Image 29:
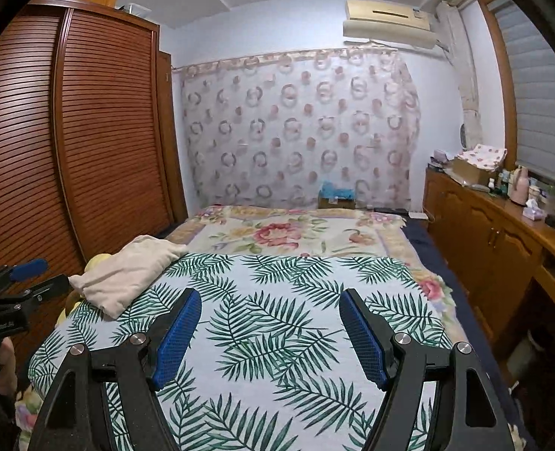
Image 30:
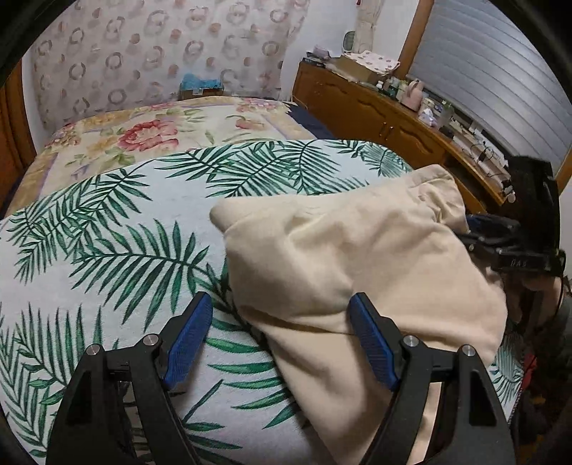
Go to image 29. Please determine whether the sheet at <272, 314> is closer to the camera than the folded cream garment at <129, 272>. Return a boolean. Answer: True
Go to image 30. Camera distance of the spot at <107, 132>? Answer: It's about 0.66 m away.
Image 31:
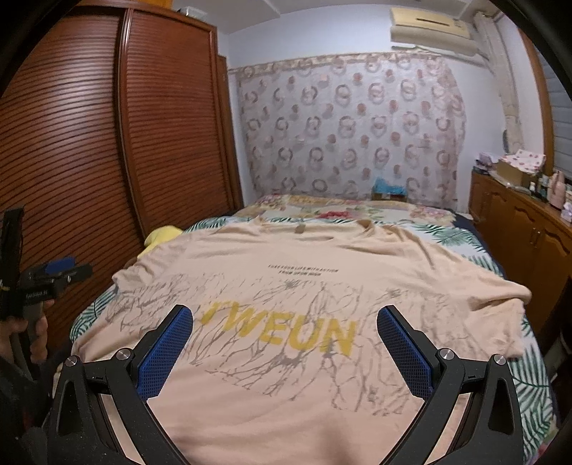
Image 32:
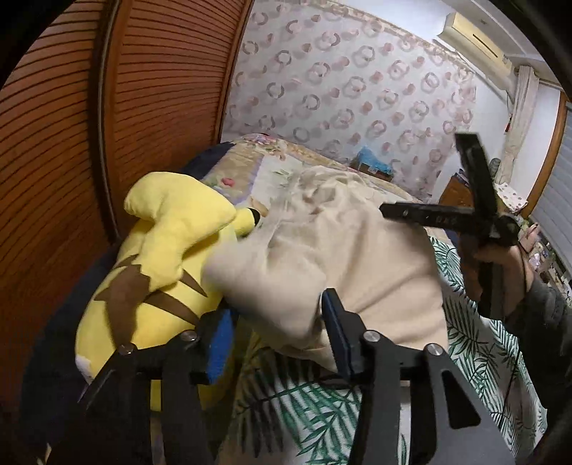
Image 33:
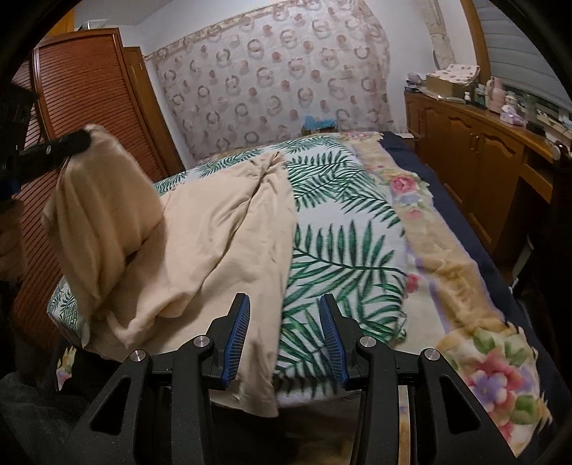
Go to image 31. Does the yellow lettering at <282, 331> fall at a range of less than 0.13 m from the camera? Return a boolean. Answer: False
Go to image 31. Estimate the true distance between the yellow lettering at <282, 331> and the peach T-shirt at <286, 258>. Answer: About 0.16 m, straight-line.
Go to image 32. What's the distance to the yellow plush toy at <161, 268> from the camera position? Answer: 0.21 m.
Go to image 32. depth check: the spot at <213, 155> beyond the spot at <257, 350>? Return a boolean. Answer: True
